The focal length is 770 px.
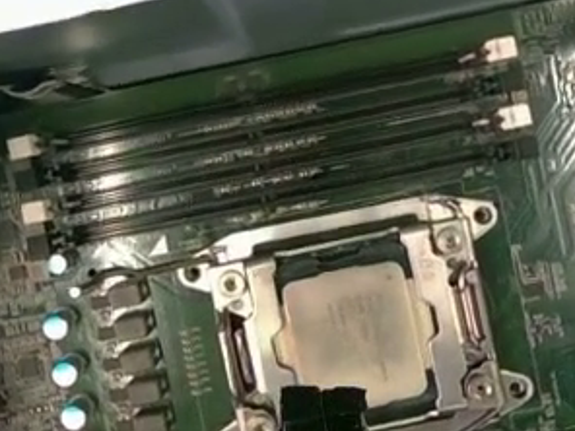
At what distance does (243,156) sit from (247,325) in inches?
2.07

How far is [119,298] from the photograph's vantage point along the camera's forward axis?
0.24 meters

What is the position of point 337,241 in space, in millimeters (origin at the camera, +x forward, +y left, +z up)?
(241, -15, -8)

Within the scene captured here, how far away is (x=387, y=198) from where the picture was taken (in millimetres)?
246

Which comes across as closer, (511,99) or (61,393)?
(511,99)

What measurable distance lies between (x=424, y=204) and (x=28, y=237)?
12.2 cm

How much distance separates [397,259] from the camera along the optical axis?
0.799ft

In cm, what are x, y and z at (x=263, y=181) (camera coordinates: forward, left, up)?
(24.6, 0.8, 1.1)

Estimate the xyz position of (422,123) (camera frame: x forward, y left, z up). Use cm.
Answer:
(24.2, -4.2, 2.9)

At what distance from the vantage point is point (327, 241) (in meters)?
0.24

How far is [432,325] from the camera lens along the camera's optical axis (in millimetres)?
244

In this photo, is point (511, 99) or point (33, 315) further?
point (33, 315)

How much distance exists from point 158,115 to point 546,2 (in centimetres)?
12.8

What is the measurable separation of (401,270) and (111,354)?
3.78 inches

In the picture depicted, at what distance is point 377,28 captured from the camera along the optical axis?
236 mm

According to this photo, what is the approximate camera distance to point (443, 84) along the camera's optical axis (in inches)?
9.49

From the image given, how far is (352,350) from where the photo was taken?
9.59 inches

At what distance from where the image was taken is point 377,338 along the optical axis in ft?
0.80

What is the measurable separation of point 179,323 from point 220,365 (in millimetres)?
19

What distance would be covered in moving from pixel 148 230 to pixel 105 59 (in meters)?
0.06
